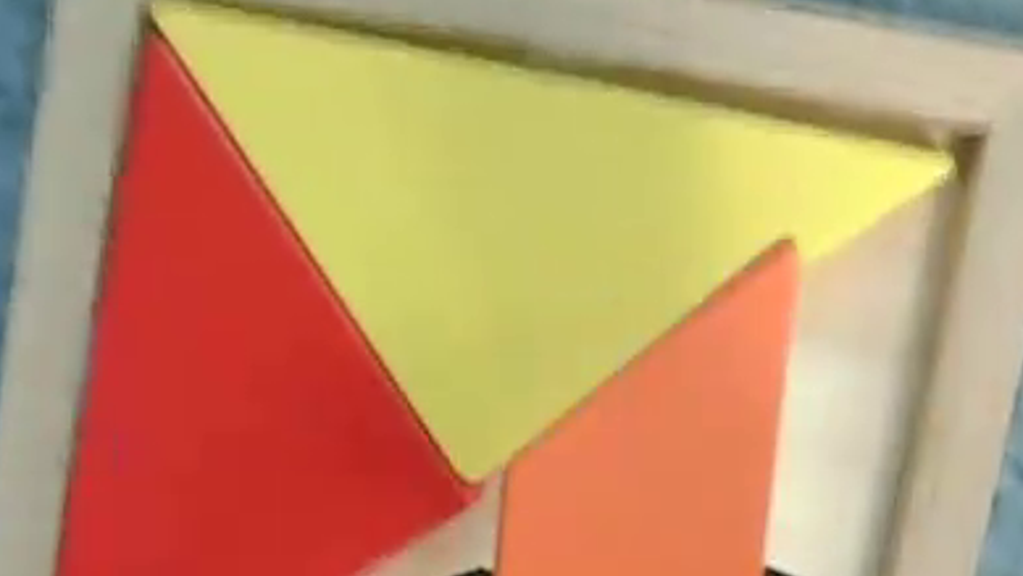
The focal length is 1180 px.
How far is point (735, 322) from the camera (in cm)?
10.8
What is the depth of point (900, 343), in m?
0.14
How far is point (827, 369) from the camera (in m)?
0.15
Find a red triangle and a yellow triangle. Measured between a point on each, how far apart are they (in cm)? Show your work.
Red triangle: pixel (259, 464), depth ≈ 14.3 cm
Yellow triangle: pixel (516, 222), depth ≈ 13.8 cm
Offset across the image ≈ 4.2 cm
Depth offset = 14.3 - 13.8 = 0.5 cm
Total distance = √(offset across the image² + depth offset²) = √(4.2² + 0.5²) = 4.2 cm
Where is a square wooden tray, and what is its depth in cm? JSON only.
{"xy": [913, 319], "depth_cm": 14.4}
